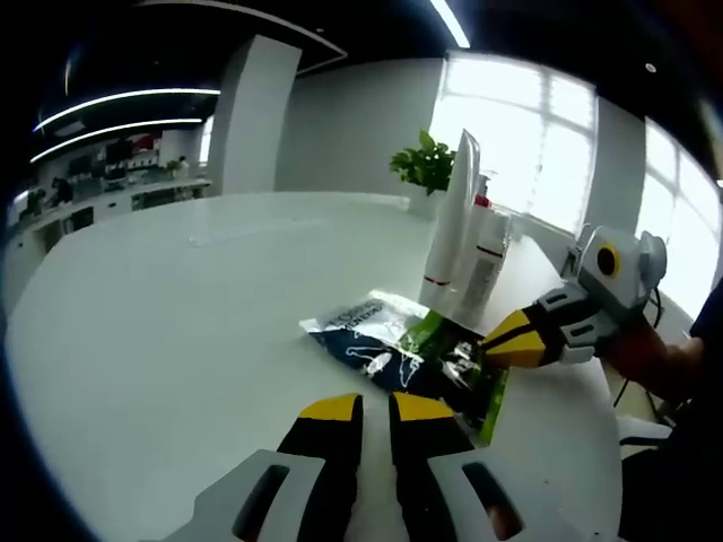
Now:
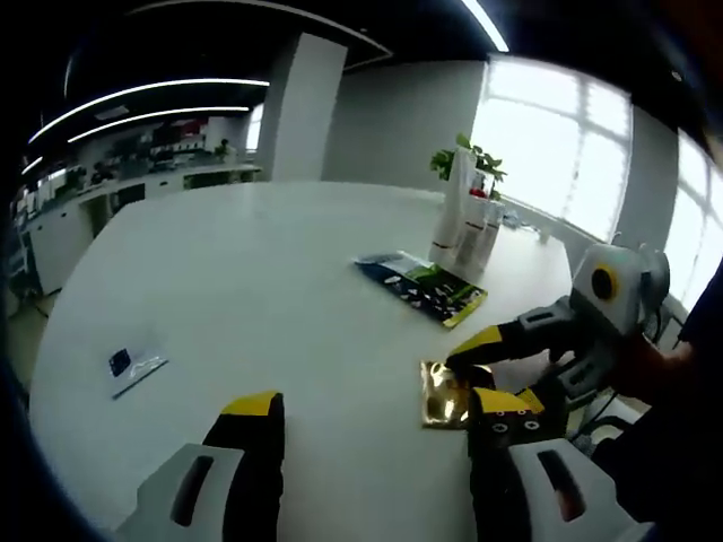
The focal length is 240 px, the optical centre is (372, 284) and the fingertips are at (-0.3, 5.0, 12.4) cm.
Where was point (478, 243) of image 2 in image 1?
[493, 274]
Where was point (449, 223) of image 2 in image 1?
[449, 249]
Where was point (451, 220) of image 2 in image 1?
[452, 245]
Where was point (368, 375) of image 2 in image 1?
out of view
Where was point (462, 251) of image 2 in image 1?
[472, 288]
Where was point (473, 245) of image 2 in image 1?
[488, 279]
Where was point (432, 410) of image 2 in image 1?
out of view
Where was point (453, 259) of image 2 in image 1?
[457, 299]
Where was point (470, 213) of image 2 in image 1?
[480, 234]
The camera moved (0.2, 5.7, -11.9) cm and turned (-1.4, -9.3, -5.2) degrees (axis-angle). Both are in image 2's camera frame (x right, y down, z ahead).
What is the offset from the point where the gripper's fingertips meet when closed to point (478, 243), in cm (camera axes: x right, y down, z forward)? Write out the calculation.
Same point in image 1: (493, 274)
Lens distortion: small
Without the rotation = (493, 274) rotated by (1.4, 9.3, 5.2) degrees = (548, 281)
Shift in x = 548 - 478 = 70 px
Pixels from centre = 548 - 372 = 176 px
Depth = (focal length * move right - pixels from centre * move ahead) / shift = (240 * 0.2 - 176 * (-11.9)) / 70 = (48 - (-2094.4)) / 70 = 2142.4 / 70 = 30.6 cm
Right of the camera ≈ 14.6 cm
Down from the camera ≈ -5.7 cm
Offset = (right, down, depth) - fingertips = (14.6, -5.7, 30.6) - (-0.3, 5.0, 12.4) = (14.9, -10.7, 18.2) cm
If I closed now, would that point be between the fingertips? no
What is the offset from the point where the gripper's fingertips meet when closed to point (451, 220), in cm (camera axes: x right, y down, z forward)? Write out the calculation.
Same point in image 1: (452, 245)
Lens distortion: small
Without the rotation = (452, 245) rotated by (1.4, 9.3, 5.2) degrees = (502, 246)
Shift in x = 502 - 451 = 51 px
Pixels from centre = 502 - 372 = 130 px
Depth = (focal length * move right - pixels from centre * move ahead) / shift = (240 * 0.2 - 130 * (-11.9)) / 51 = (48 - (-1547)) / 51 = 1595 / 51 = 31.3 cm
Right of the camera ≈ 11.0 cm
Down from the camera ≈ -8.9 cm
Offset = (right, down, depth) - fingertips = (11.0, -8.9, 31.3) - (-0.3, 5.0, 12.4) = (11.3, -13.9, 18.9) cm
If I closed now, would that point be between the fingertips? no
